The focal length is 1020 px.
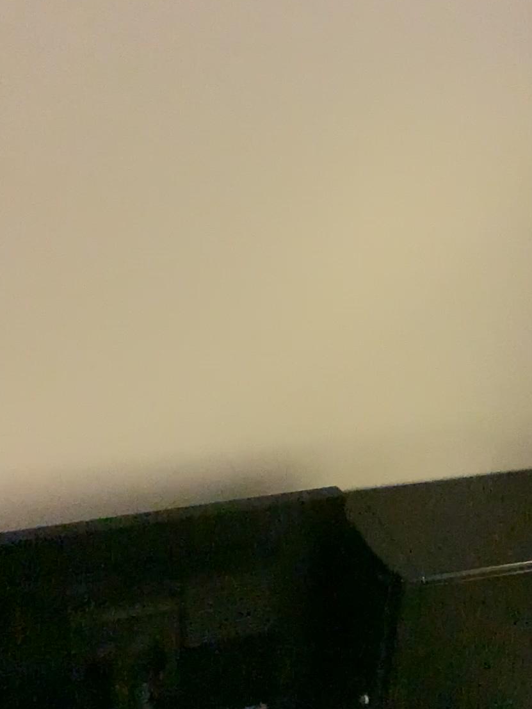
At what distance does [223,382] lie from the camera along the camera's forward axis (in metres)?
1.23

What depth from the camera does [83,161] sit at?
109cm

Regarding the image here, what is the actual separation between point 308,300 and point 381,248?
0.35 ft

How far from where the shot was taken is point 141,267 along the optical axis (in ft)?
3.77

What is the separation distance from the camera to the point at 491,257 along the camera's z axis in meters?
1.27

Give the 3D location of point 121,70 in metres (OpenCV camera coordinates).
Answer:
(-0.15, -0.29, 1.06)

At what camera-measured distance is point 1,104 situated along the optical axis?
1045 millimetres

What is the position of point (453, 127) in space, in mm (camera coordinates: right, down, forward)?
(218, -264, 1188)

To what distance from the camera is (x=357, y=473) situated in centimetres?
134

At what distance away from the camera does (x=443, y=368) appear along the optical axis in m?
1.31

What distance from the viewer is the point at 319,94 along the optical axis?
1131mm

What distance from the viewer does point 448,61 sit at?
3.79 feet

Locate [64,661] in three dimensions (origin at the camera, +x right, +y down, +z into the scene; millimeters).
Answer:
(-230, 350, 1173)
